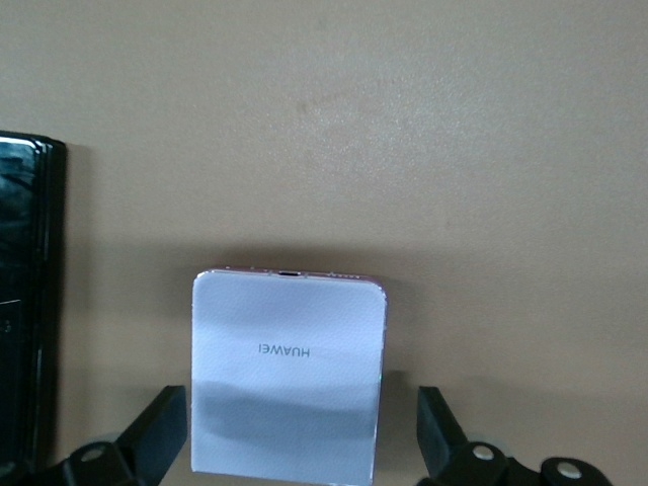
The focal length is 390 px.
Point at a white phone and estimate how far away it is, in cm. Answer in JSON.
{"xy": [289, 343], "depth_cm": 14.9}
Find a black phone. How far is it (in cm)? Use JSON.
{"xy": [32, 159], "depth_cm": 14.5}
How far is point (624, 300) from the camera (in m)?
0.16
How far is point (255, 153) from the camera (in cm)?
15.5
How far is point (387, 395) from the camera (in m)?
0.17
